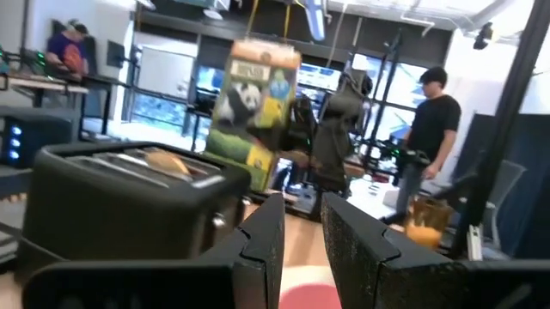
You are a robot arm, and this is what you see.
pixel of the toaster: (120, 202)
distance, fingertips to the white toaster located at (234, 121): Not visible.
